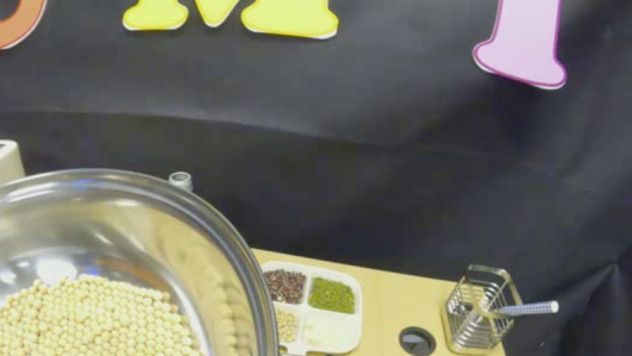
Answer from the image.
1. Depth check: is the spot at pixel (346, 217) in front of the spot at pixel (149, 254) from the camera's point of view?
no
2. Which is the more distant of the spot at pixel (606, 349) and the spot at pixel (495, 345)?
spot at pixel (606, 349)
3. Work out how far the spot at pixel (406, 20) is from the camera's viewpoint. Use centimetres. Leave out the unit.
55.7
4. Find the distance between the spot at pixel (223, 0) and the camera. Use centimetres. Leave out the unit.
56.4
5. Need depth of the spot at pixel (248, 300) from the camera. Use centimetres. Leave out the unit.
15.4
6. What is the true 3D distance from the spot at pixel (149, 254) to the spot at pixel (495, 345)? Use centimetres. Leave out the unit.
45.1
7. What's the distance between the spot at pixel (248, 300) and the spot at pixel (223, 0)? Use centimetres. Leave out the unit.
58.5
